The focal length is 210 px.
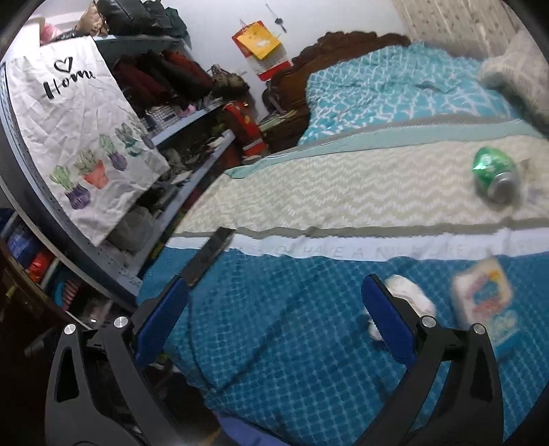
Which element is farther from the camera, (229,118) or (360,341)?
(229,118)

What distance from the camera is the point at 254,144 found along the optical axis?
198.1 cm

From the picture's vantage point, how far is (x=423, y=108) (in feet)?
1.88

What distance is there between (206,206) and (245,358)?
538mm

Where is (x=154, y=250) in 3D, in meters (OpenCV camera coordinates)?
(-0.585, 0.140, 0.909)

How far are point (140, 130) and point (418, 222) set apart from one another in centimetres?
120.7

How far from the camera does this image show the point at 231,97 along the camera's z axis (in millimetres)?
1880

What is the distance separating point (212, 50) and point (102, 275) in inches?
94.83

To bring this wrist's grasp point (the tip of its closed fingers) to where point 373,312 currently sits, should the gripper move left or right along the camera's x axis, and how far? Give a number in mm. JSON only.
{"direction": "right", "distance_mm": 49}

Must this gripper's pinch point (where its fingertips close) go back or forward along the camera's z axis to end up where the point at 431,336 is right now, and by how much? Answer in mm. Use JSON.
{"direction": "back", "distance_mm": 76}

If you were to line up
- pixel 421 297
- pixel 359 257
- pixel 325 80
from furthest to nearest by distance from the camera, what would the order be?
pixel 325 80
pixel 359 257
pixel 421 297

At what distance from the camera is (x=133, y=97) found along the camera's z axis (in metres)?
1.07

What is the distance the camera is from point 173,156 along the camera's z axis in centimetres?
138.2

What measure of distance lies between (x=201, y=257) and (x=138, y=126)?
2.959 feet

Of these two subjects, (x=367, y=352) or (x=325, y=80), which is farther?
(x=325, y=80)

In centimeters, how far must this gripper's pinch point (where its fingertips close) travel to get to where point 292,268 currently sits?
19.4

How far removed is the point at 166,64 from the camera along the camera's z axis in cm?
124.8

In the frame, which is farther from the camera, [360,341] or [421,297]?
[360,341]

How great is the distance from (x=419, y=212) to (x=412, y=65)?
171.0cm

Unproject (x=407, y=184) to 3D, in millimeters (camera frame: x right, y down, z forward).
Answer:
(241, -68, 327)

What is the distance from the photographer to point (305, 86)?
1.82 m

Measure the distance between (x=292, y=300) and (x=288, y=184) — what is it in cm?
32.0

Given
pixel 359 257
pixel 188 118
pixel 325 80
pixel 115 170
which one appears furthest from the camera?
pixel 325 80

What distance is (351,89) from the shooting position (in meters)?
1.25

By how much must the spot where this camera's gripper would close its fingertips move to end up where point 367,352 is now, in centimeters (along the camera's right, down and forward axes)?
(9.5, 10.0, 4.5)

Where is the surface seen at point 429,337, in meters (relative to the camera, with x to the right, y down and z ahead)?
(0.056, 0.042, 0.053)

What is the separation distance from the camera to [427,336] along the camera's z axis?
5.4cm
